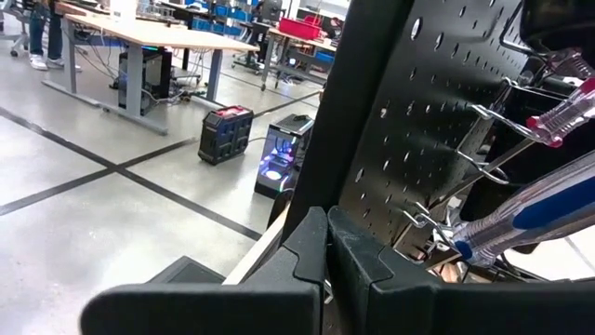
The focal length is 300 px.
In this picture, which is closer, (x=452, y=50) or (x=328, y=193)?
(x=328, y=193)

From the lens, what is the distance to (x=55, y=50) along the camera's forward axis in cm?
273.9

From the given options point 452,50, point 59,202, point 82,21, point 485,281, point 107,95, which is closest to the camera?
point 452,50

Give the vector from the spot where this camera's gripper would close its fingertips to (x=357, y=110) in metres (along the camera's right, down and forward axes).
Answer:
(0.012, -0.042, 0.004)

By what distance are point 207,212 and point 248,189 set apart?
399 mm

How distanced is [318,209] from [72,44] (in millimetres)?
3166

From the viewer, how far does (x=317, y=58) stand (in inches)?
153.95

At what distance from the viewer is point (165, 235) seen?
1.50 metres

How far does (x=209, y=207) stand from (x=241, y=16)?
319.9 centimetres

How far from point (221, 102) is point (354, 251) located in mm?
3477

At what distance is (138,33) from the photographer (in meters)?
2.23

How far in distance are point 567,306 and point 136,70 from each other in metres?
2.78

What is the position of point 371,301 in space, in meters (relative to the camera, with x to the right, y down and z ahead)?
(0.014, 0.026, 0.060)

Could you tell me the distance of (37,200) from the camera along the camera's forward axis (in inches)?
57.95

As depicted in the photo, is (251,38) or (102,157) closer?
(102,157)

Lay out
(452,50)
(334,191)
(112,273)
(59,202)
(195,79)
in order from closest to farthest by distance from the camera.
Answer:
1. (334,191)
2. (452,50)
3. (112,273)
4. (59,202)
5. (195,79)

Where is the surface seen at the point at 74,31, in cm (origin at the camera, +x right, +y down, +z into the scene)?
(-180.6, -111.8, 239.5)

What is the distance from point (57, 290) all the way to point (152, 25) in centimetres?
239.7

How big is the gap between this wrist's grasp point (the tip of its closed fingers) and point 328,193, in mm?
16

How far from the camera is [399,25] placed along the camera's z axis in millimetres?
104

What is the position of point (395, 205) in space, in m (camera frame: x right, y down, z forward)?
(0.059, 0.021, 0.184)

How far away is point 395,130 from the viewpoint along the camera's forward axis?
0.14 m

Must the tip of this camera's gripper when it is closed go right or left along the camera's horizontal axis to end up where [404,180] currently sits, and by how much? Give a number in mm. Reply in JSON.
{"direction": "right", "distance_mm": 53}

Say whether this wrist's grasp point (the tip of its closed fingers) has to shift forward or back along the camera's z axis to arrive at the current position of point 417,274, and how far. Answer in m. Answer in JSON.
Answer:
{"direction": "back", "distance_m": 0.049}

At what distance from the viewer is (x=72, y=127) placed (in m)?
2.17

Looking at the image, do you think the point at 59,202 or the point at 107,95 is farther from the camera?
the point at 107,95

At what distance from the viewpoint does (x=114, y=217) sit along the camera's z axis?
1.51 m
